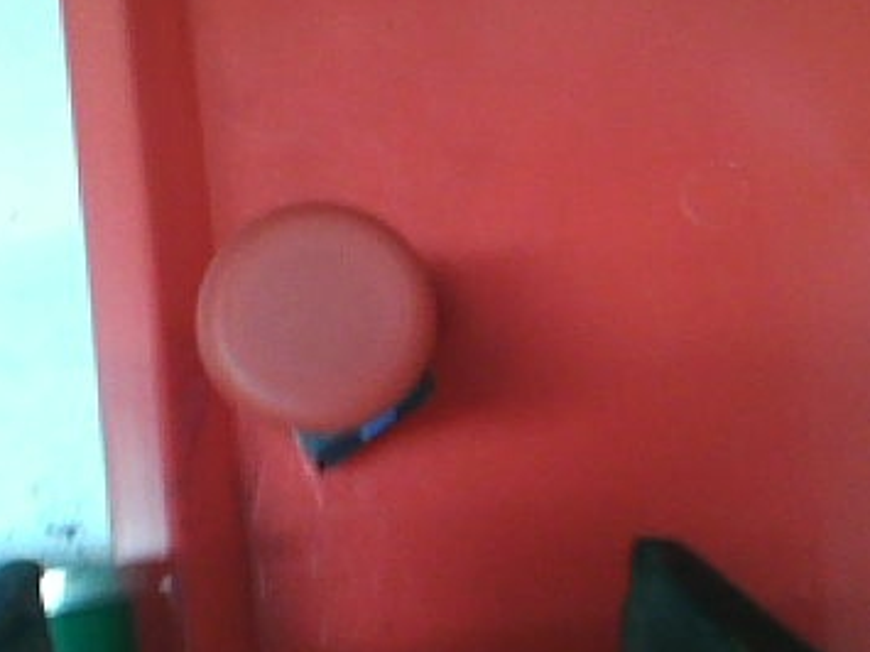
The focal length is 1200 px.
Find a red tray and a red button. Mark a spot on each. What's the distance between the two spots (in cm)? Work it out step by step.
Red tray: pixel (716, 62), depth ≈ 27.5 cm
Red button: pixel (314, 307), depth ≈ 19.0 cm
Offset across the image ≈ 10.6 cm
Depth offset = 27.5 - 19.0 = 8.5 cm
Total distance = sqrt(offset across the image^2 + depth offset^2) = sqrt(10.6^2 + 8.5^2) = 13.6 cm
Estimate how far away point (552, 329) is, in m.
0.27
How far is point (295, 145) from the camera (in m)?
0.27
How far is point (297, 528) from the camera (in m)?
0.26
